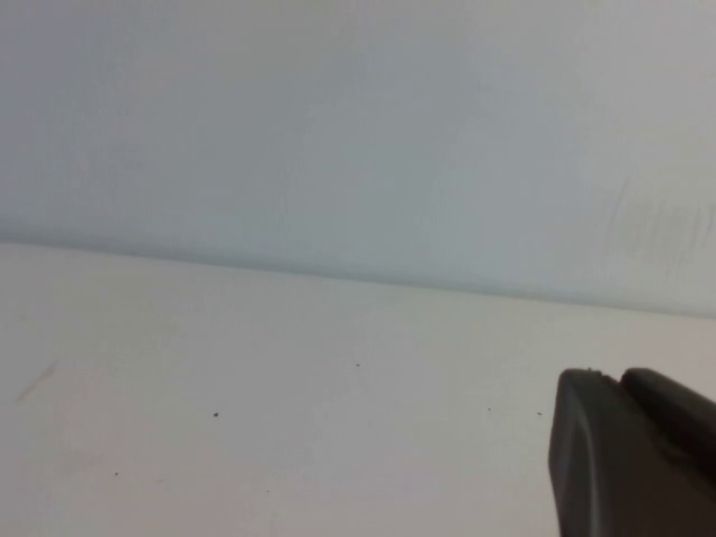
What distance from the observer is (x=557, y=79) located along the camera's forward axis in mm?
610

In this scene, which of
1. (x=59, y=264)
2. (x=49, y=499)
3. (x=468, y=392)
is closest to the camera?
(x=49, y=499)

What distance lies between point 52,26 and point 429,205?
1.255 ft

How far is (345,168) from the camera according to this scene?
2.166 ft

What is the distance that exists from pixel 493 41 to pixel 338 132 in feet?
0.526

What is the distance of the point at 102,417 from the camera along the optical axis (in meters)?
0.446

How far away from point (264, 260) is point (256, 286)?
3.4 cm

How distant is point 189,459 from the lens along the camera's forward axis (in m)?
0.412

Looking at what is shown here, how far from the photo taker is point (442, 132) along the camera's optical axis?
63.7 cm

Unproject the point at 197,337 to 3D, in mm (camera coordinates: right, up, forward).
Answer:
(-132, -51, 573)

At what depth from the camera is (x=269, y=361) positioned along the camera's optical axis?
540 mm

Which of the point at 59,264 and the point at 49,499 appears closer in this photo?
the point at 49,499

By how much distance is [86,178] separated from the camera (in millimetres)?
680

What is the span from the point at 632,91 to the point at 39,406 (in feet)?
1.797

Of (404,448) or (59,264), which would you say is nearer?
(404,448)

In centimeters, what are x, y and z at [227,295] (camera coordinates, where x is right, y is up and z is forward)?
(-12.4, -1.8, 66.5)

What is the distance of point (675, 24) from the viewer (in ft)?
1.913

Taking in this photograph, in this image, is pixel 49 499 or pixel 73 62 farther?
pixel 73 62

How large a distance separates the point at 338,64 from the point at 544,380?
33.0 centimetres

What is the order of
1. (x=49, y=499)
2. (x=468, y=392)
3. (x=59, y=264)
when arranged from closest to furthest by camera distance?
1. (x=49, y=499)
2. (x=468, y=392)
3. (x=59, y=264)

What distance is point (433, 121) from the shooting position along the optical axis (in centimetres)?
63.3

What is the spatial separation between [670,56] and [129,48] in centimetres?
48.0

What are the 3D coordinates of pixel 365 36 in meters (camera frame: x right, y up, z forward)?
(0.010, 0.213, 0.599)
